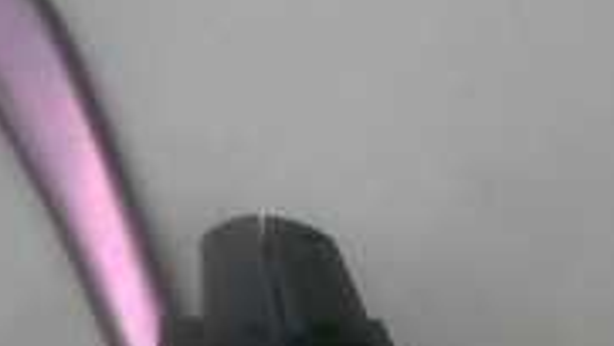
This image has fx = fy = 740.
how far is it the spot at 334,100 to the metal utensil handle at 39,117
Options: 3.4 inches | 1.9 inches
1.9 inches
Report the depth value at the spot at 290,35.
Options: 5.1 inches | 0.7 inches | 1.3 inches | 2.6 inches
5.1 inches
The metal utensil handle at 39,117: more than 2 inches from the lens or not?
Options: Yes | No
Yes
Can you measure the spot at 581,25 to the spot at 120,133?
Options: 6.2 inches | 3.2 inches | 12.0 inches | 1.7 inches
3.2 inches
So how far away from us is the spot at 334,100 in this picture?
Options: 1.2 inches | 5.0 inches | 2.4 inches | 0.6 inches
5.0 inches
how far away is the spot at 581,25 from the camera in this shot
Options: 2.5 inches | 5.5 inches | 11.9 inches
5.5 inches
Guess how far the spot at 120,133 is from the lens.
Options: 4.7 inches | 6.6 inches | 9.4 inches
4.7 inches
